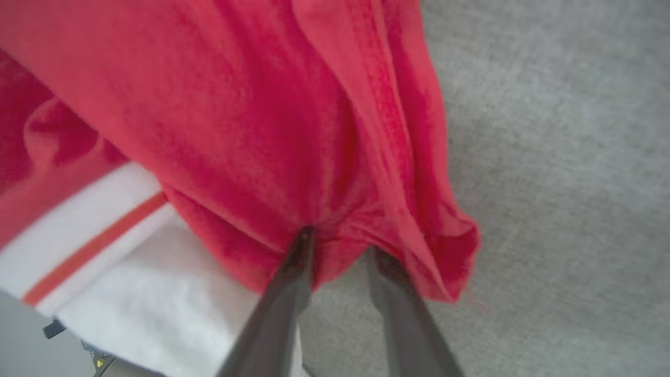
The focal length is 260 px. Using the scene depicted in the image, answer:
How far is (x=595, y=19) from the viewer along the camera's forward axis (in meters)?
0.050

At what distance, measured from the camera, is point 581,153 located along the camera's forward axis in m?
0.058

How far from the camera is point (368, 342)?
0.097 meters

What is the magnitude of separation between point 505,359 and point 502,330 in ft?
0.037

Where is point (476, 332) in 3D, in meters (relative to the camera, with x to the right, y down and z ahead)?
(0.043, 0.044, 0.078)

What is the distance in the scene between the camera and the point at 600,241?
0.064m

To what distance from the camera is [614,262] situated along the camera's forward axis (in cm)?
6.5

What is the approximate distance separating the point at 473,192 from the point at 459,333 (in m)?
0.046

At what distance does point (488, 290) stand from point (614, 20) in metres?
0.070

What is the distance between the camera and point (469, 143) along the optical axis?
0.209 ft

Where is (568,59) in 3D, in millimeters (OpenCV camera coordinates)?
(50, -28, 53)

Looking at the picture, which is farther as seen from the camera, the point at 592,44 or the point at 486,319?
the point at 486,319

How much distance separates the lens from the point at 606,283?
0.220 ft

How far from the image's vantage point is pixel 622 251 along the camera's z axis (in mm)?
64

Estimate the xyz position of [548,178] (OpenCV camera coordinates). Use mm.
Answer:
(52, -2, 61)

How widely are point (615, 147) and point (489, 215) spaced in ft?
0.103

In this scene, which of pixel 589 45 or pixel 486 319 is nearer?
pixel 589 45

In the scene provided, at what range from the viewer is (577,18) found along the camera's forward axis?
0.165 feet
